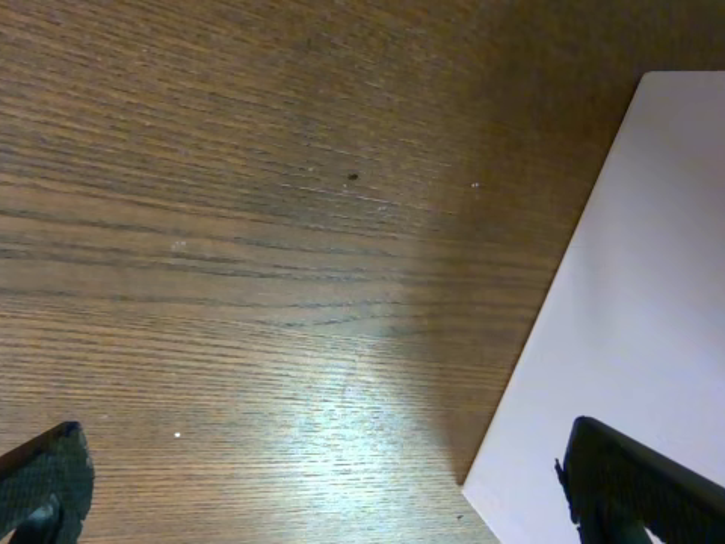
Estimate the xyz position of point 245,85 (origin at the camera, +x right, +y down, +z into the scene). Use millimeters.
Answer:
(-32, -51, 132)

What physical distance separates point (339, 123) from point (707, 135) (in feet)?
0.393

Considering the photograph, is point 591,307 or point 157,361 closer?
point 157,361

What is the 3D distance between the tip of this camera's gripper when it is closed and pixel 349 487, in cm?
12.0

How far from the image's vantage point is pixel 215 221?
0.463 feet

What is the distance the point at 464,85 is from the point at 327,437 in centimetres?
13.4

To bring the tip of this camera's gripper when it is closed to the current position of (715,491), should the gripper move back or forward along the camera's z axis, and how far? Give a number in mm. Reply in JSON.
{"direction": "back", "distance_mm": 27}

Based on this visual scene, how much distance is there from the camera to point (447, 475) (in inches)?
8.76

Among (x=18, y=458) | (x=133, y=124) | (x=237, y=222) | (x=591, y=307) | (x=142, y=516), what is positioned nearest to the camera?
(x=18, y=458)

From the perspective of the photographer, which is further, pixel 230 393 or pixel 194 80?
pixel 230 393

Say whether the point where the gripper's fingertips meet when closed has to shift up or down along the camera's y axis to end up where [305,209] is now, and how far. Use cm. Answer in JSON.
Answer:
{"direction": "up", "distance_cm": 5.3}

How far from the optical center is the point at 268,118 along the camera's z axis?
5.39 inches

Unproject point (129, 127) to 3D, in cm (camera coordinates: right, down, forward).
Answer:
(-6.1, -3.8, 12.4)

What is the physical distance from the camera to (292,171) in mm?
145

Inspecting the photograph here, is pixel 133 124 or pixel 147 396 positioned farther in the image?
pixel 147 396

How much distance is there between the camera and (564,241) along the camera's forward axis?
199 millimetres

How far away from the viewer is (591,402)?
179 millimetres

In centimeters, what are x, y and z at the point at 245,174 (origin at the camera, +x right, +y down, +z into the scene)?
(-3.4, -2.8, 14.0)

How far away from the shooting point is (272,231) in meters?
0.149

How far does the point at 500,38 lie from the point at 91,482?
16.4cm

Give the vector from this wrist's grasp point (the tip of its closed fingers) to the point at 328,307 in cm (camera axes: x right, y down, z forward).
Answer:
(-0.5, -2.2, 7.2)

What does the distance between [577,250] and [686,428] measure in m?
0.074

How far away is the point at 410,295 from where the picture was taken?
0.179 m

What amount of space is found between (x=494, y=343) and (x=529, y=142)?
8.0 cm

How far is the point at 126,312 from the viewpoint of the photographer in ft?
0.459

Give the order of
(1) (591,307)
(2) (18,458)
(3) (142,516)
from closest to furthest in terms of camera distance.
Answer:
1. (2) (18,458)
2. (3) (142,516)
3. (1) (591,307)

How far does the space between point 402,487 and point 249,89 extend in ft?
0.565
